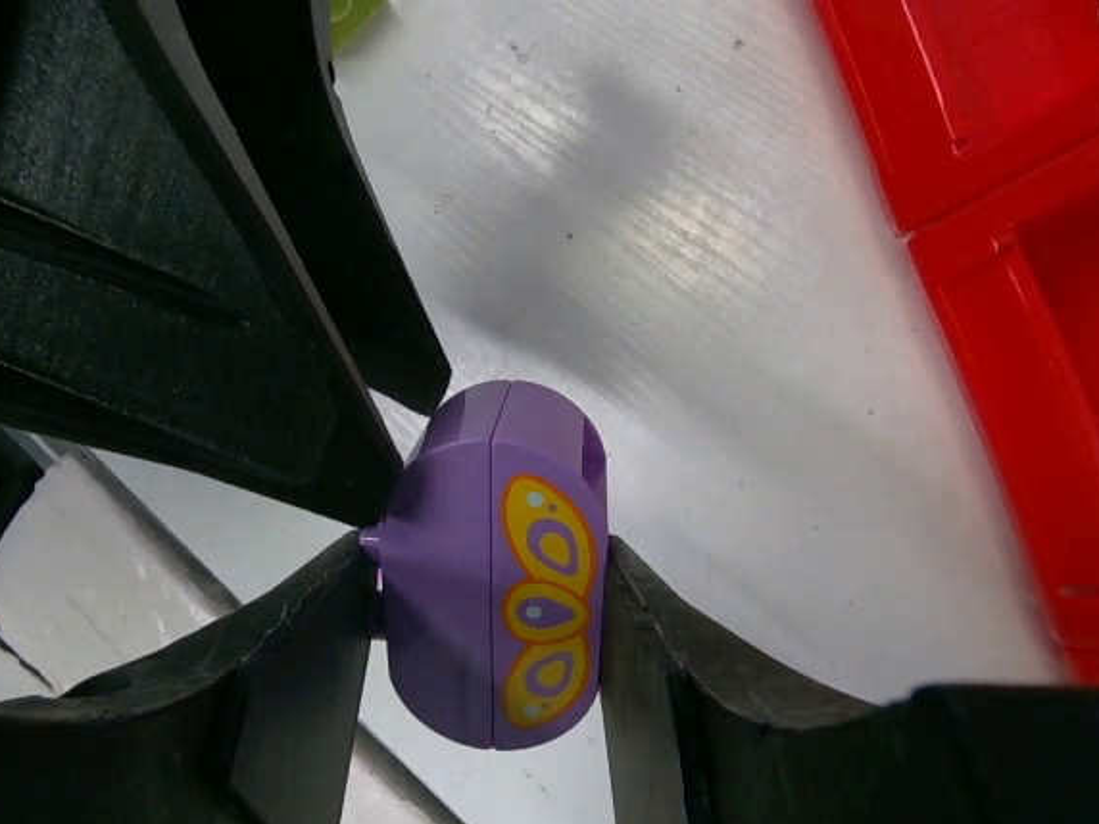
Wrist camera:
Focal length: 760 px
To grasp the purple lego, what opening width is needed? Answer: 3.9 centimetres
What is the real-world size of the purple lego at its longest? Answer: 6.8 centimetres
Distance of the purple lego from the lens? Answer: 12.6 centimetres
